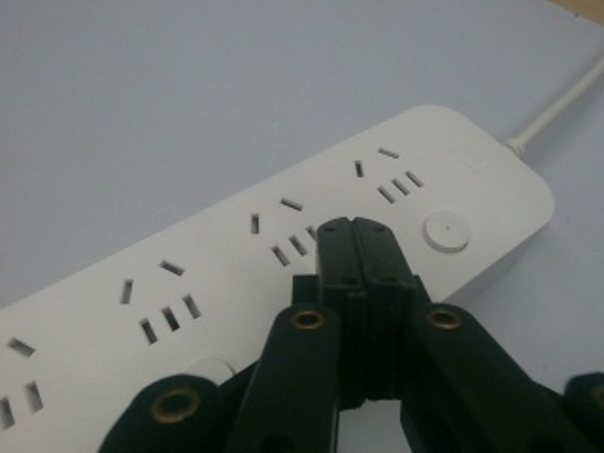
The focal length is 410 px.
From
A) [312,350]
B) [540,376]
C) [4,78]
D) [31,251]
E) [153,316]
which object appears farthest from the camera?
[4,78]

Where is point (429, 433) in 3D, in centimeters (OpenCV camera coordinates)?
(2.0, 3.2, 6.3)

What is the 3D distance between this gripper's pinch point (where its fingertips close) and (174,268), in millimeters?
49

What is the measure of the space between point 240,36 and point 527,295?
202 millimetres

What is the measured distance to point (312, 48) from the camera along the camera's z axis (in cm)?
23.5

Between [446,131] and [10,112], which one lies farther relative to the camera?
[10,112]

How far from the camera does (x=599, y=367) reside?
0.454ft

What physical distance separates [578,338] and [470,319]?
0.10 metres

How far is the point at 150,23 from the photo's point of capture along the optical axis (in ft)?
0.80

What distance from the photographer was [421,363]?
0.209 feet

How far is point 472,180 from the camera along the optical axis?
0.462 ft

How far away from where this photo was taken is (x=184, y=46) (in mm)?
233

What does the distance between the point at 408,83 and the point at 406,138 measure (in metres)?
0.08

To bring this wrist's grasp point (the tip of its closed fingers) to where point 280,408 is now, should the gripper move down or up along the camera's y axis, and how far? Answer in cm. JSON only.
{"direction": "down", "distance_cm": 1.6}

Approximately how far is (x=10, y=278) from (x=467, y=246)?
0.528ft

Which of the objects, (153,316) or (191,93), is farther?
(191,93)

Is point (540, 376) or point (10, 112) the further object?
point (10, 112)

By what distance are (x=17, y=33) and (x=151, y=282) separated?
0.21 meters

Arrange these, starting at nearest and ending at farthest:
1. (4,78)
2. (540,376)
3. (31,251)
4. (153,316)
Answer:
1. (153,316)
2. (540,376)
3. (31,251)
4. (4,78)

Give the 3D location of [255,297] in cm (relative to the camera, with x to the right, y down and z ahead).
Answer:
(-1.3, 2.0, 11.6)

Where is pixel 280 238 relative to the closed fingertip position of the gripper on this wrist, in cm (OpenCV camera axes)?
(-1.7, -0.3, 1.5)

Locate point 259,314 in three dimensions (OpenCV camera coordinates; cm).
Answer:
(-1.2, 2.4, 11.3)

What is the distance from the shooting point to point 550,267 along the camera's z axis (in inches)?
6.27

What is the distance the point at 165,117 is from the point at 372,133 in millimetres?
106

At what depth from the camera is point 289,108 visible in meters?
0.21

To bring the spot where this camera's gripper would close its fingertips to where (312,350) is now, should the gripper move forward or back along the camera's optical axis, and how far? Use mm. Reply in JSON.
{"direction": "back", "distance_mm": 49}

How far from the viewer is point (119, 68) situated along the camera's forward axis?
0.22 meters
